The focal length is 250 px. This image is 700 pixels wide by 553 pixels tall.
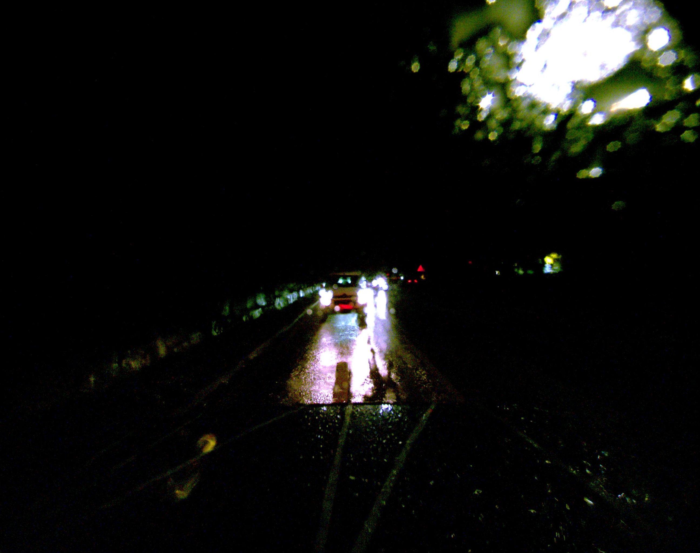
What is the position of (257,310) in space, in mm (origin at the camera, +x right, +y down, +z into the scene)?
(-3069, 1023, 8053)

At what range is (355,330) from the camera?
770cm

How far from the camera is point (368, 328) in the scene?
25.9 feet

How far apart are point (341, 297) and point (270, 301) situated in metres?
2.72

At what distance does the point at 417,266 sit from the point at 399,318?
20458 millimetres

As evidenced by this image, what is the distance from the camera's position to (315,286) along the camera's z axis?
22683mm

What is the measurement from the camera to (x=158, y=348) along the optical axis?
3863 mm

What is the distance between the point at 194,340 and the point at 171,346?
0.69 metres

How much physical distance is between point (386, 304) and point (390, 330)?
666cm

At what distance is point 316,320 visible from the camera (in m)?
9.40

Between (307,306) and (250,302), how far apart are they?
5525mm

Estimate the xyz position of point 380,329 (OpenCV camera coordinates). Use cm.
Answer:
(92, 158, 777)

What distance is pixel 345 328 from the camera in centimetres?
835

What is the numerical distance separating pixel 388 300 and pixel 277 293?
7.83m

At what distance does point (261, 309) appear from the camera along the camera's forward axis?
28.2 ft

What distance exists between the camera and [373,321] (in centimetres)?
915

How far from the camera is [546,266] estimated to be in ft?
225

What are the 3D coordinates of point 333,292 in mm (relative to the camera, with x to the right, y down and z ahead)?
(-696, 522, 9513)
